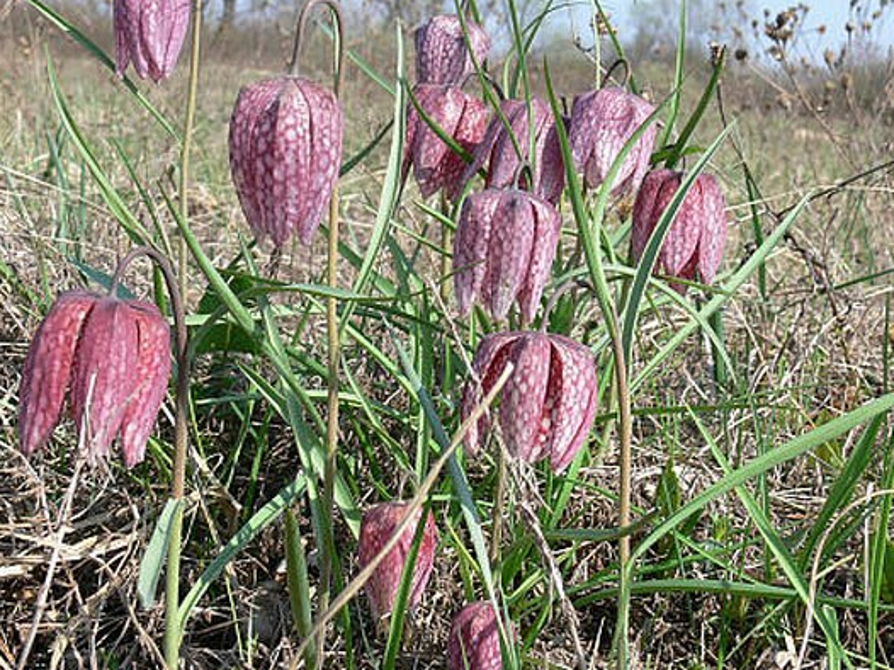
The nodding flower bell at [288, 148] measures 1.0in across.
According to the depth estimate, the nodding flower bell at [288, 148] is 16.9in from the camera.
